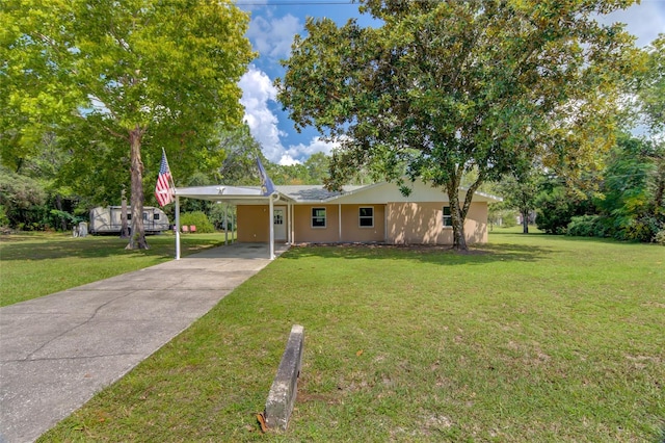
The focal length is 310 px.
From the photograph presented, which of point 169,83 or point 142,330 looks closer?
point 142,330

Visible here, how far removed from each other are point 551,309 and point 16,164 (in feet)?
69.4

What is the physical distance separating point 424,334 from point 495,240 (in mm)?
17879

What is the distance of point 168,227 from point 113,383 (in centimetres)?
3100

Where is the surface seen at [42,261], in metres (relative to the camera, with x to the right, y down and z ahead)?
(-10.17, 1.40, 11.00)

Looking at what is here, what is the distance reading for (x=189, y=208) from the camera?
33.4 metres

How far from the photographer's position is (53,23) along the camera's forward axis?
11156mm

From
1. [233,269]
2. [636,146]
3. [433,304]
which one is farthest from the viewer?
[636,146]

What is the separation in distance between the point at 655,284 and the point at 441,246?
923 cm

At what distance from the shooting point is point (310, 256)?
12.2 metres

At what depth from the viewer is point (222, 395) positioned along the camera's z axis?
2.75 metres

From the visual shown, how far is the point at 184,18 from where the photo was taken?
12602mm

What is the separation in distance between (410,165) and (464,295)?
239 inches

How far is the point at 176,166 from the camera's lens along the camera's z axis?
15.8m

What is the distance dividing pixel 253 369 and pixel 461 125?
33.9 ft

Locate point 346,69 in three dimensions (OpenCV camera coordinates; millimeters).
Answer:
(514, -5574, 11500)

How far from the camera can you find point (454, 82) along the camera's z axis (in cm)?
1111

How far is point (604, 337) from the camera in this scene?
390 cm

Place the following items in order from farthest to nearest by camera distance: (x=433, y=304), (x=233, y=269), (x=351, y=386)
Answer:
(x=233, y=269) > (x=433, y=304) > (x=351, y=386)

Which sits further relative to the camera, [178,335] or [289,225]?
[289,225]

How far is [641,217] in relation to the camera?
17.9 meters

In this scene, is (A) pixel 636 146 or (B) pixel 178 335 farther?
(A) pixel 636 146

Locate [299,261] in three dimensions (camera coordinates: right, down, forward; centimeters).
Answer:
(-113, 138, 1083)
